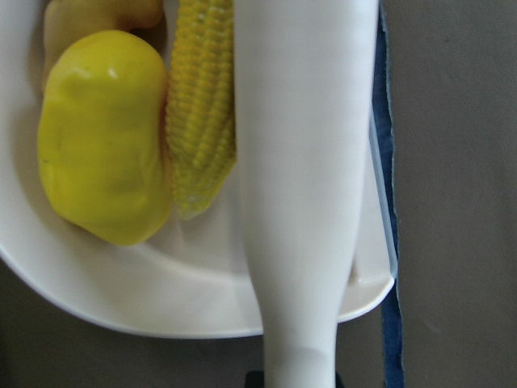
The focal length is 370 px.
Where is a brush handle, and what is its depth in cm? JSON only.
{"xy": [305, 52], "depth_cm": 8.8}
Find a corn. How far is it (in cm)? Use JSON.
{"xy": [199, 120], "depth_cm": 14.1}
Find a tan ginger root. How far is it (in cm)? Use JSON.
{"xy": [70, 19], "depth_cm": 16.2}
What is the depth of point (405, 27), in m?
0.170
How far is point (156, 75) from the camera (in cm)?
14.5
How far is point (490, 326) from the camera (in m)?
0.185
